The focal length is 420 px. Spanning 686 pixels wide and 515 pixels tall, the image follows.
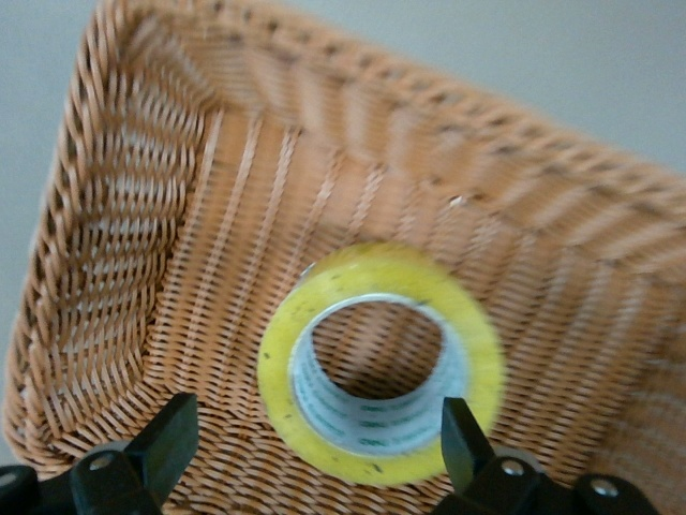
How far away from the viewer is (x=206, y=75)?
0.645 ft

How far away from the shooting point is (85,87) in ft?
0.55

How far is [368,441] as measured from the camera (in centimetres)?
20.8

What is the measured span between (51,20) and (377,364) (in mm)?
262

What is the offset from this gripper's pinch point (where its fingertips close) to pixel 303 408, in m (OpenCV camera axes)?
(-0.010, 0.009, 0.039)

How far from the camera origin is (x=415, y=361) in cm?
24.3

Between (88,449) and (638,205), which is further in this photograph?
(88,449)

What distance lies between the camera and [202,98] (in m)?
0.21

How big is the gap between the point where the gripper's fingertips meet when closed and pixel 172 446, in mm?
57

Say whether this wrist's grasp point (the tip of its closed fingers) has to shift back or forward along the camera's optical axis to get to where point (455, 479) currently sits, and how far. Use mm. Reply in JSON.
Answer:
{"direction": "back", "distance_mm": 35}

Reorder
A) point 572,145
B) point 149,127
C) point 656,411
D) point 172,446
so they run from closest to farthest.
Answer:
point 172,446, point 572,145, point 149,127, point 656,411

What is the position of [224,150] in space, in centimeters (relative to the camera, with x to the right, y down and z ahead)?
(-6.6, -6.1, 22.5)

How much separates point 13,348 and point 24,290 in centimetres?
3.0

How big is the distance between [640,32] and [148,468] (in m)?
0.28

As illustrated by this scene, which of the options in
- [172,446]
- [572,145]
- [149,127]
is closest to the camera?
[172,446]

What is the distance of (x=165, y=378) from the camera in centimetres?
25.3

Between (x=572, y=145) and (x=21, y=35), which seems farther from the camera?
(x=21, y=35)

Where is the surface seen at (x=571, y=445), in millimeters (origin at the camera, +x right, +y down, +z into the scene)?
(134, 109, 245)

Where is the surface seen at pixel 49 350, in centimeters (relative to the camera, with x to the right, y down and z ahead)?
(-14.5, 4.3, 20.2)

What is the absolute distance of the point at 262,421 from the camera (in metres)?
0.26

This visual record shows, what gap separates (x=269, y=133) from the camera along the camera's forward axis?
0.22m

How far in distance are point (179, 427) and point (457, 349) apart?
4.67 inches

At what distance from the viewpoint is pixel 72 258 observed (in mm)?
191

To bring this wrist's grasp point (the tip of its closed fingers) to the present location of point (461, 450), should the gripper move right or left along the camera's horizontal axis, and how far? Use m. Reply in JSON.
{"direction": "right", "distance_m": 0.044}

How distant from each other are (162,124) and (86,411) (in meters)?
0.16

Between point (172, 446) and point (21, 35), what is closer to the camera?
point (172, 446)

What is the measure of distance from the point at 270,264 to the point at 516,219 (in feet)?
0.44
